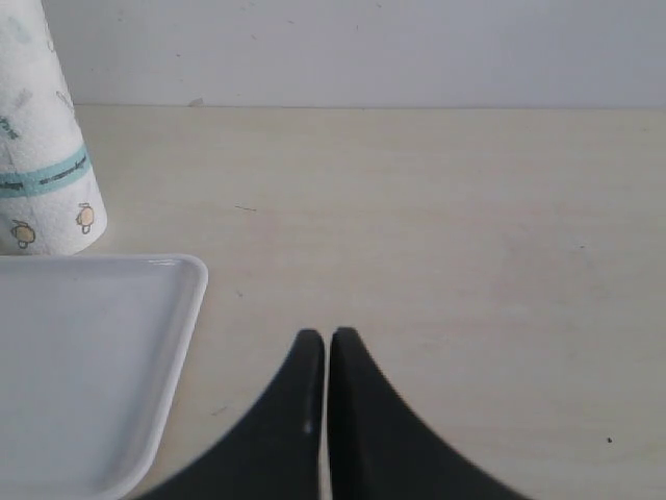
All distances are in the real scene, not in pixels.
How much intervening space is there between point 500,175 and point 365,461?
487 mm

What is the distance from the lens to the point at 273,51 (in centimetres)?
62.0

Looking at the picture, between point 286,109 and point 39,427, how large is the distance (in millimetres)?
464

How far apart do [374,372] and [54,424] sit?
277 mm

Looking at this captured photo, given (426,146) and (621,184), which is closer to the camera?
(621,184)

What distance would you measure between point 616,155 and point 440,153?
18.2 cm

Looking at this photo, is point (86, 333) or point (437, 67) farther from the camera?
point (437, 67)

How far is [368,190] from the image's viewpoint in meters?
0.501

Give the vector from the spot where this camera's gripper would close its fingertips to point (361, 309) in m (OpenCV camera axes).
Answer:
(0.022, 0.026, 0.249)

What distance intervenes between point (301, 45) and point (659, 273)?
0.440 metres

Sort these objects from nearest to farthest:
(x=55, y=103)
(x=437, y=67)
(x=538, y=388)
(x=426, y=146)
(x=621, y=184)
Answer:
(x=538, y=388) → (x=55, y=103) → (x=621, y=184) → (x=426, y=146) → (x=437, y=67)

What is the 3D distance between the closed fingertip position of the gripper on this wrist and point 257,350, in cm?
23.1

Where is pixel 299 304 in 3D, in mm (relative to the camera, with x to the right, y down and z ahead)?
(-24, 55, 374)

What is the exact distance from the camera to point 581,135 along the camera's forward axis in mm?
584

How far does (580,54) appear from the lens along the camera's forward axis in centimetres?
59.5

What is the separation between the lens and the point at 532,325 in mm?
354

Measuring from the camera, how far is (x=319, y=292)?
385mm

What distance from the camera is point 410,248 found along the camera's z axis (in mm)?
425

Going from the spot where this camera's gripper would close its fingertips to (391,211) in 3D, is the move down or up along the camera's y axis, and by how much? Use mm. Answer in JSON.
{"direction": "up", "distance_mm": 47}

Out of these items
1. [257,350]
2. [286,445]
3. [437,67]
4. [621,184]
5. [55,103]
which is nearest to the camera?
[286,445]

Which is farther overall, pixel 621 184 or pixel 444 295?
pixel 621 184

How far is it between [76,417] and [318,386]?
0.886ft

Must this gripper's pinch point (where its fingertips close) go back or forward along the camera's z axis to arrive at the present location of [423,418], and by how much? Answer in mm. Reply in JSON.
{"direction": "forward", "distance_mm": 178}

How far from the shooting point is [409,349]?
339 millimetres

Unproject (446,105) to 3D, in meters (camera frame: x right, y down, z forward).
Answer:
(0.145, -0.154, 0.645)

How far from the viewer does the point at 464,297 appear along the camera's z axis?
1.239 ft

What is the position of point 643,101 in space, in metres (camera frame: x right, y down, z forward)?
(0.377, -0.154, 0.625)
